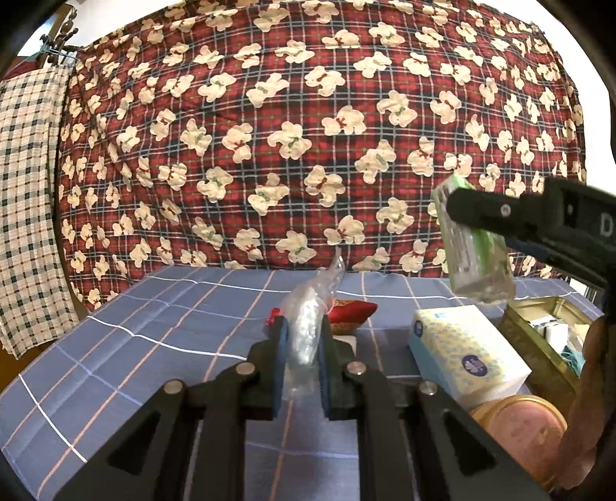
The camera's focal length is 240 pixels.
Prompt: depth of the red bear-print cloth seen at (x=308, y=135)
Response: 36.7cm.

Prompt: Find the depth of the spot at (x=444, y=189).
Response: 11.3cm.

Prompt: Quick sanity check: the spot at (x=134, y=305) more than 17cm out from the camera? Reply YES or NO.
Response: YES.

